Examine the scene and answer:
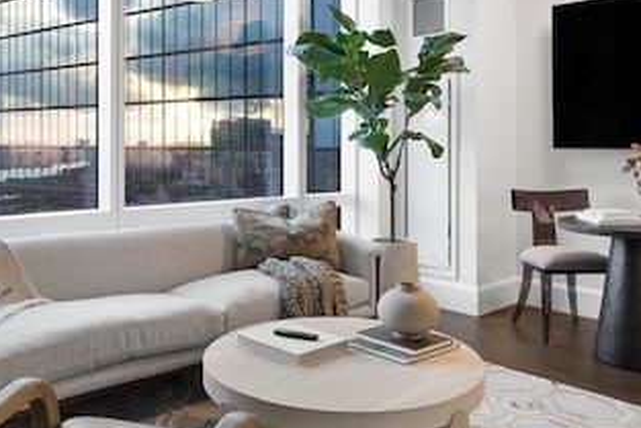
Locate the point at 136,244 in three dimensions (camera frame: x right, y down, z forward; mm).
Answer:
(-954, 152, 3295)

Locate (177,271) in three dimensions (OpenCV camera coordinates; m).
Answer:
(-0.77, 0.30, 3.42)

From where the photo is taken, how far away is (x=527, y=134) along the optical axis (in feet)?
15.5

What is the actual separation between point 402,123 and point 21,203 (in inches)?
109

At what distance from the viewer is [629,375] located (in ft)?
11.2

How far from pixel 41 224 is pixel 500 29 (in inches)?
131

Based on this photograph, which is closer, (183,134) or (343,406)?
(343,406)

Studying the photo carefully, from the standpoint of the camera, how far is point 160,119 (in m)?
4.00

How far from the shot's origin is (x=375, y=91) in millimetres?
4149

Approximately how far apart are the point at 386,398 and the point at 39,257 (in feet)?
6.12

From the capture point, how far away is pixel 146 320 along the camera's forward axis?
2.65 metres

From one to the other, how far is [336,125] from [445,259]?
1341mm

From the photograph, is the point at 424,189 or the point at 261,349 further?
the point at 424,189

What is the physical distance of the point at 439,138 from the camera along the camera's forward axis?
4651 mm

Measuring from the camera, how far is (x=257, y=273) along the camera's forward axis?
346 cm

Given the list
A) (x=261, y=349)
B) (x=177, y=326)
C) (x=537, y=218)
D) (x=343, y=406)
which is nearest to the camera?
(x=343, y=406)

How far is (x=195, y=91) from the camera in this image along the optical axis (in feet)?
13.8

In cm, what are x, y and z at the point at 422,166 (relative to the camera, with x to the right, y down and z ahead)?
(75, -36, 478)

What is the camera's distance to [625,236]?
10.9 feet

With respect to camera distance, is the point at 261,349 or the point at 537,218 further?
the point at 537,218

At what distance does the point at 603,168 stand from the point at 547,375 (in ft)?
5.43

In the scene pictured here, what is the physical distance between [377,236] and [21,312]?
9.49ft

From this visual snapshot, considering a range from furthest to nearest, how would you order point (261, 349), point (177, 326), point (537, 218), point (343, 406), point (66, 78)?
point (537, 218)
point (66, 78)
point (177, 326)
point (261, 349)
point (343, 406)
